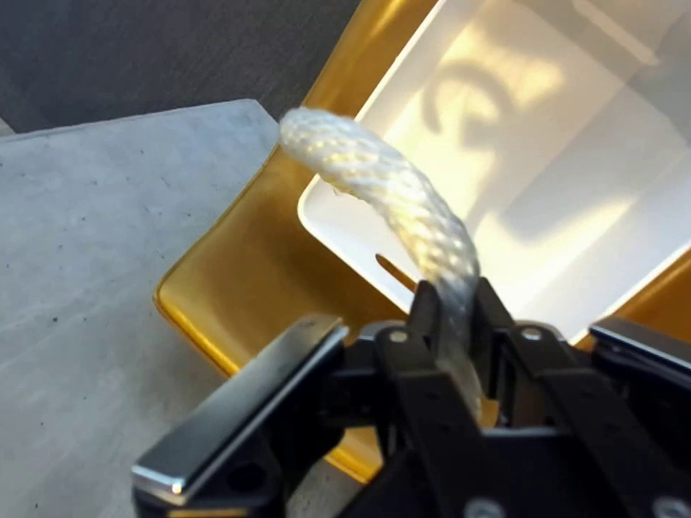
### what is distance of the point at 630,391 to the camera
~115 mm.

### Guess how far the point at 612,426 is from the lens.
~91 mm.

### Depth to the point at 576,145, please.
~579 mm.

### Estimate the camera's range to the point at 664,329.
~626 mm.

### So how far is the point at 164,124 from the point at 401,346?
~1017 mm.

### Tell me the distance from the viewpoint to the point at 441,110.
~605 mm.

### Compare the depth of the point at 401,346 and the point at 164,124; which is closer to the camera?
The point at 401,346.

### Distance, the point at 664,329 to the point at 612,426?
~635 mm.

